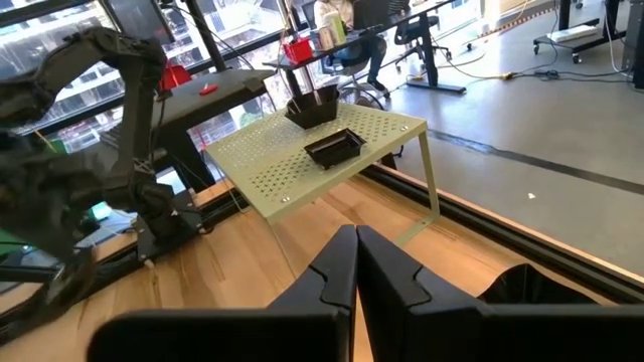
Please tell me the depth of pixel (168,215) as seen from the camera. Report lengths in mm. Around 612 millimeters
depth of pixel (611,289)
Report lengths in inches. Around 11.9 inches
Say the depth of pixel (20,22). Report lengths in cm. Around 263.2 centimeters
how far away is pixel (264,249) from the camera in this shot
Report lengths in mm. Around 532 millimeters
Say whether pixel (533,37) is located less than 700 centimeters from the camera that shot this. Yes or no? Yes
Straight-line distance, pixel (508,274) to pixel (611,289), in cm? Around 8.6 centimeters
